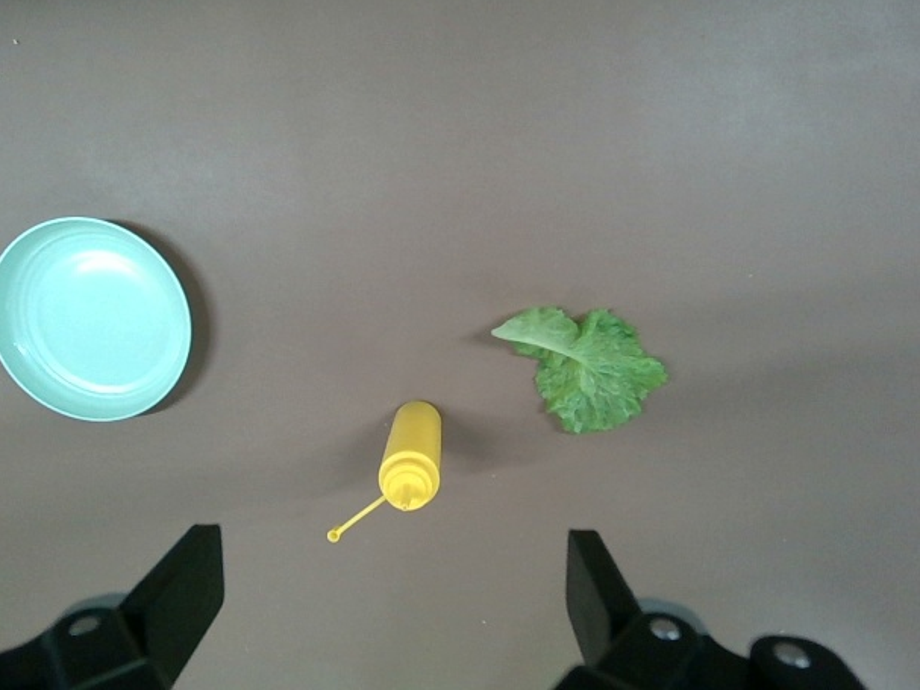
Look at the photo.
If the yellow squeeze bottle at x=413, y=454 is towed to the left on screen, is it being pulled toward the green lettuce leaf?
(A) yes
(B) no
B
To push the green lettuce leaf toward the yellow squeeze bottle at x=413, y=454, which side of the green lettuce leaf does my hand go on, left or right, from the camera's view?
(A) right
(B) left
A
